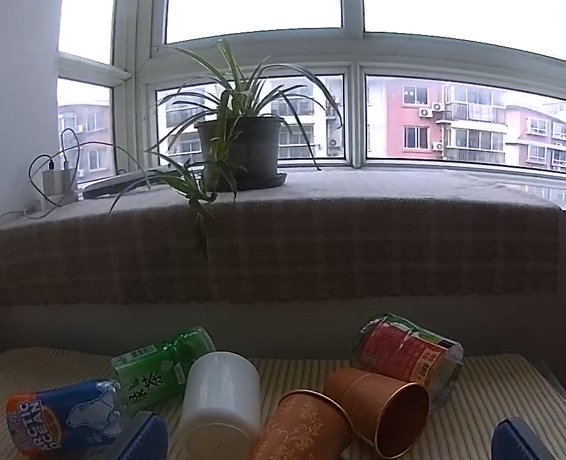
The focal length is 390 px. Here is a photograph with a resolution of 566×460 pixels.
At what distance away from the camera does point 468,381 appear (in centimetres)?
39.7

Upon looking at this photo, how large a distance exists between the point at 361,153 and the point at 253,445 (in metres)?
1.084

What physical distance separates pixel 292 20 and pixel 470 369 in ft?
3.834

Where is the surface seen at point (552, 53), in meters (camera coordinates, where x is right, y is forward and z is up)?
(0.954, 1.107, 0.716)

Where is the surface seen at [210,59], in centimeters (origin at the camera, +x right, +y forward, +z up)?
(-24.3, 118.9, 56.3)

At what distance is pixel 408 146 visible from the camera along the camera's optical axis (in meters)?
1.242

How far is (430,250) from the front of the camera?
1.585 feet

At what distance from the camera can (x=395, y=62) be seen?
3.775 ft

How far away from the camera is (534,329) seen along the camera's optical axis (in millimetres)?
485

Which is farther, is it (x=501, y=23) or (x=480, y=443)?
(x=501, y=23)

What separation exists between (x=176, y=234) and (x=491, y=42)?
1.256 meters

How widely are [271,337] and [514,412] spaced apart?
330 mm

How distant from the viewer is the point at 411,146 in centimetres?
124.1

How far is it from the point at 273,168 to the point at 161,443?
1.945ft

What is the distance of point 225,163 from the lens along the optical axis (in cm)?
49.2

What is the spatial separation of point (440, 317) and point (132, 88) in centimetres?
118.4

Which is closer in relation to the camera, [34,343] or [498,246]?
[498,246]

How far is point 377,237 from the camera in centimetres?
48.7

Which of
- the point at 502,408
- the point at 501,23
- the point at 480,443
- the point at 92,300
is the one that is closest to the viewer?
the point at 480,443

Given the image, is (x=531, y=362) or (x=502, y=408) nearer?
(x=502, y=408)

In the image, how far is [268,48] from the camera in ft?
3.848

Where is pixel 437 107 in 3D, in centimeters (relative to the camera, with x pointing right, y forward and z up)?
(49.9, 120.2, 42.6)

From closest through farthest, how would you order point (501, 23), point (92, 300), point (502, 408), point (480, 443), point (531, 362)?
1. point (480, 443)
2. point (502, 408)
3. point (531, 362)
4. point (92, 300)
5. point (501, 23)
